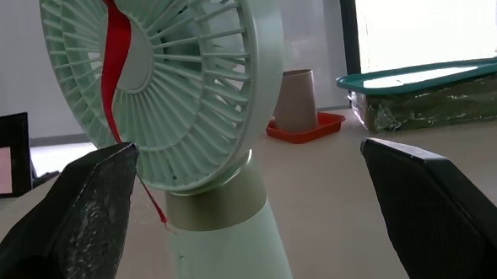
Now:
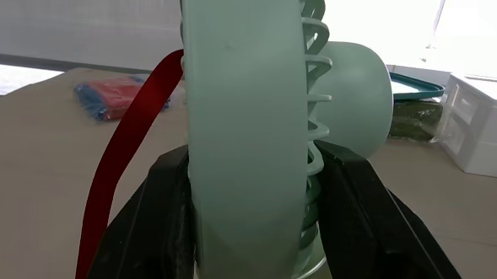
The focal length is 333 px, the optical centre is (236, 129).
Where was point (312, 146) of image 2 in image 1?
on the gripper
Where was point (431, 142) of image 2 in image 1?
out of view
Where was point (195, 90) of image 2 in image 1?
moved
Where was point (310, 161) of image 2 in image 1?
on the gripper
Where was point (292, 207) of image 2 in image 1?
moved
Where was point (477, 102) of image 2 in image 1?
out of view
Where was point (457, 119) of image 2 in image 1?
out of view
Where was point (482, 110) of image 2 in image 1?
out of view
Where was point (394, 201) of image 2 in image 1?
on the gripper
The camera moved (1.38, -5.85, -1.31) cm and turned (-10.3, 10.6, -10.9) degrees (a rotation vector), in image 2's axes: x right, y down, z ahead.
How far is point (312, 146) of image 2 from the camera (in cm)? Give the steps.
In image 1: it moves with the camera, so can't triangulate
Depth ~ 8.3 cm
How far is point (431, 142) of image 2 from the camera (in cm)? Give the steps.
In image 1: out of view, so can't triangulate
Depth ~ 50.0 cm
